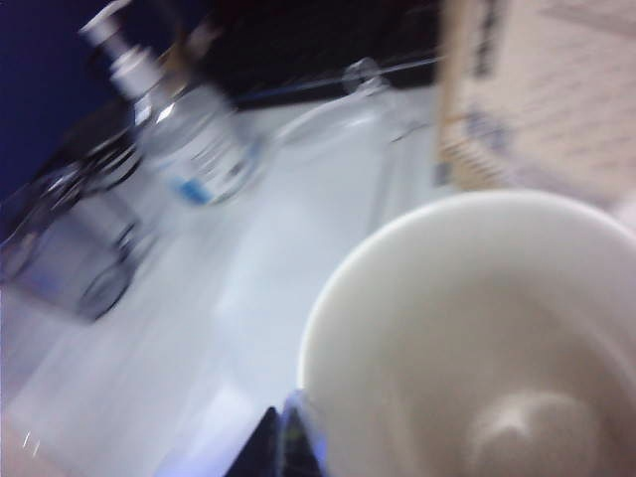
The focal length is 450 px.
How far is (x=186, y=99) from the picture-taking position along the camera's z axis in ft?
1.20

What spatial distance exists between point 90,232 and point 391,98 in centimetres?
35.9

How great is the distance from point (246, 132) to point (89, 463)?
1.039 feet

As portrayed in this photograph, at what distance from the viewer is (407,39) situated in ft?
1.17

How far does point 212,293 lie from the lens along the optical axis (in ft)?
1.10

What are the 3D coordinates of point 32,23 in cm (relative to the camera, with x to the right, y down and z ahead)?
(-39.9, -29.2, 61.6)

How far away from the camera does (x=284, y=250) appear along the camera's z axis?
0.33 meters

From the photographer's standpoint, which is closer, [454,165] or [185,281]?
[454,165]

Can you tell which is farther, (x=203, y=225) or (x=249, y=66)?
(x=249, y=66)

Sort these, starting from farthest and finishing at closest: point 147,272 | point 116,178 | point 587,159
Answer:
point 116,178 > point 147,272 > point 587,159

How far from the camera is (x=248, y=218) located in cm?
37.4

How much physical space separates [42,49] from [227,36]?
0.28m

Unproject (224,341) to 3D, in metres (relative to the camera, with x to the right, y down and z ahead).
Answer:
(-0.066, 0.069, 0.301)

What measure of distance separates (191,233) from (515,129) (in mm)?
284

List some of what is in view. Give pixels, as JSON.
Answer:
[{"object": "white cup", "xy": [477, 348]}]

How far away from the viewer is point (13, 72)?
0.61 m

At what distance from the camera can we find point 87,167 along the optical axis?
2.043 ft

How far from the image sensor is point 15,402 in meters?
0.37
